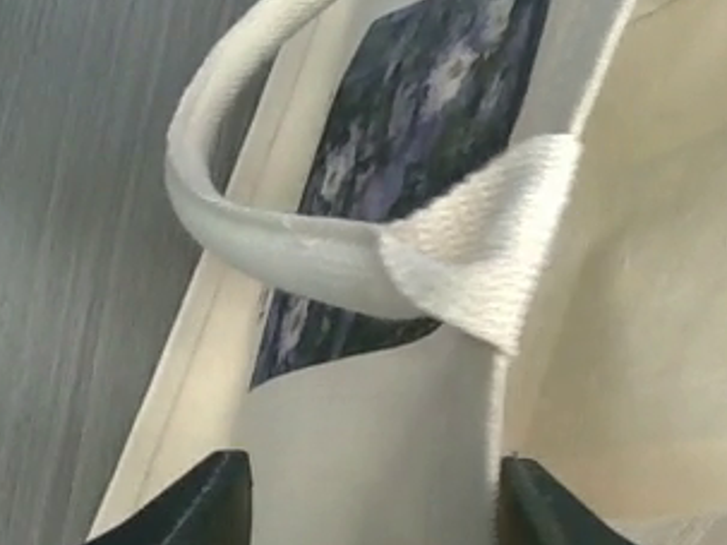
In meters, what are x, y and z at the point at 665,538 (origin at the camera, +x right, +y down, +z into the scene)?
(0.058, 0.051, 0.176)

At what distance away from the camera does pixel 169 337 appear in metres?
0.402

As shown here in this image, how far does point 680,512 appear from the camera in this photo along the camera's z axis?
0.285m

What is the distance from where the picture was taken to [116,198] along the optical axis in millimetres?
405

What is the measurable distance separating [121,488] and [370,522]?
0.236 metres

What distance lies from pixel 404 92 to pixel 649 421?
0.470 ft

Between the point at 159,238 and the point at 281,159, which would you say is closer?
the point at 159,238

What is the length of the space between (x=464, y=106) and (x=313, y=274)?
11.2 cm

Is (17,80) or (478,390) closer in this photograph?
(478,390)

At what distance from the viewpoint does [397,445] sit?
16.3 cm

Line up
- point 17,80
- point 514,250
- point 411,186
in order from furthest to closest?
point 17,80
point 411,186
point 514,250

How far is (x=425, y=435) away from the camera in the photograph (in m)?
0.154

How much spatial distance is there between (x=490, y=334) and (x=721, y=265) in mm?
250

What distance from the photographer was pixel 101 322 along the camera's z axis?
389mm

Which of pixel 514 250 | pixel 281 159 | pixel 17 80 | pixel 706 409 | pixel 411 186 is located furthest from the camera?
pixel 281 159

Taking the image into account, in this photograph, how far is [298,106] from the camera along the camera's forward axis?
45.5 centimetres

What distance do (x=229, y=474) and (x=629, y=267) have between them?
0.305m

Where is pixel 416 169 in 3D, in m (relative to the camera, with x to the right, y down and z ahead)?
(0.016, -0.030, 0.284)

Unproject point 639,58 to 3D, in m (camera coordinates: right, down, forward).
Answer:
(0.136, -0.105, 0.471)

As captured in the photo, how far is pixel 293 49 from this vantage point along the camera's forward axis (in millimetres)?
467

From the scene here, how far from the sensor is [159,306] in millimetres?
404

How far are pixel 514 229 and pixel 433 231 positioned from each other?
0.055 feet

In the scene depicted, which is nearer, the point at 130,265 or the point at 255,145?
the point at 130,265
